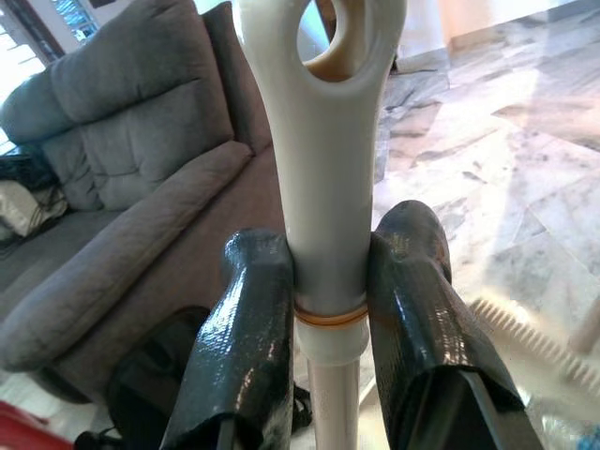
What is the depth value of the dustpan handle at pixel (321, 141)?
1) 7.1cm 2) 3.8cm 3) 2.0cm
1)
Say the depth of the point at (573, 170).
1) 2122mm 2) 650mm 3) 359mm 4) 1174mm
4)
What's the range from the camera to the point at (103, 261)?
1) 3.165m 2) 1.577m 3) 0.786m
3)
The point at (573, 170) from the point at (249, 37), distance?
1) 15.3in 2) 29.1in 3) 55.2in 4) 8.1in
3)
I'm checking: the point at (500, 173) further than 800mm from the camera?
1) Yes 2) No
1)
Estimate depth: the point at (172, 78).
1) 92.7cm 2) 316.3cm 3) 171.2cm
1)
